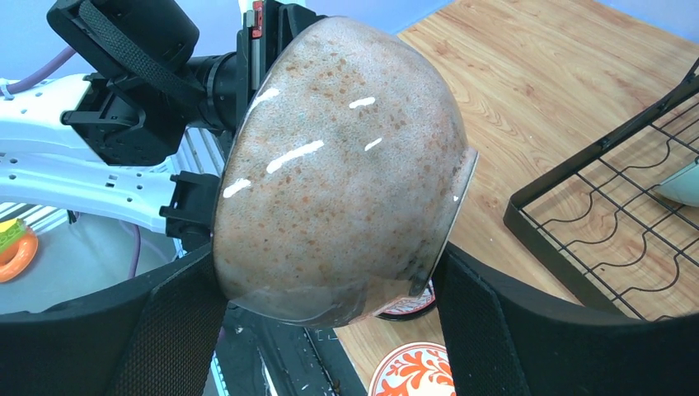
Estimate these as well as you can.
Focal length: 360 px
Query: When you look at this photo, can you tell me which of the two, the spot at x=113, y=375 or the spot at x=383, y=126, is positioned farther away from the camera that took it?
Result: spot at x=383, y=126
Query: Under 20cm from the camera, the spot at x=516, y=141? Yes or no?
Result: no
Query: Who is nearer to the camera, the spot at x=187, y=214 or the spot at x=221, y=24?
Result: spot at x=187, y=214
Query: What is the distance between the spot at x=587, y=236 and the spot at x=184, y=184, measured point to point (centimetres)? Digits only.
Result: 49.9
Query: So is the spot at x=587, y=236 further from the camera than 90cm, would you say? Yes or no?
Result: no
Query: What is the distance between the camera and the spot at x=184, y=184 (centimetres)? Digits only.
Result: 42.6
